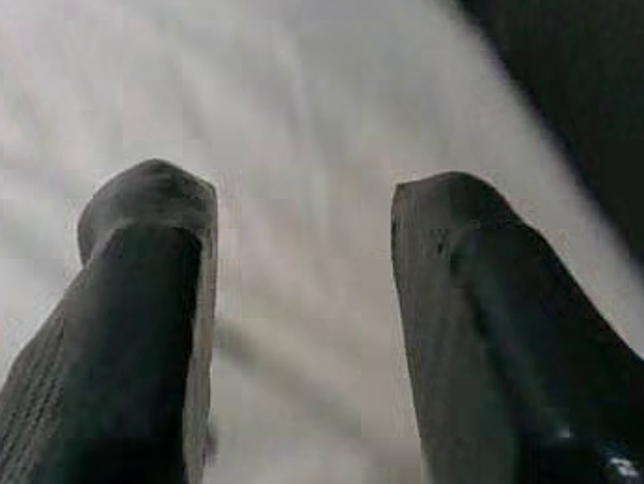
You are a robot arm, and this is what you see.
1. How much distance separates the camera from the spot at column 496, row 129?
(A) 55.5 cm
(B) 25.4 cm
(B) 25.4 cm
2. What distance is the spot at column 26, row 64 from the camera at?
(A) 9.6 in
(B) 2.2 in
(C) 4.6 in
(A) 9.6 in
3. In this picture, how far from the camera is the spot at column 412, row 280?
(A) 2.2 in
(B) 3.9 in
(B) 3.9 in
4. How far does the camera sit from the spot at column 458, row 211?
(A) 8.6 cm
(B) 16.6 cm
(A) 8.6 cm
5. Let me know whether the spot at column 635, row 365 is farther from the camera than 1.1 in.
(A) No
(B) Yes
(B) Yes
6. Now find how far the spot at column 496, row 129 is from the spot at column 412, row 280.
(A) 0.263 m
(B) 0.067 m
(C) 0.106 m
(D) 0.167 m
(D) 0.167 m
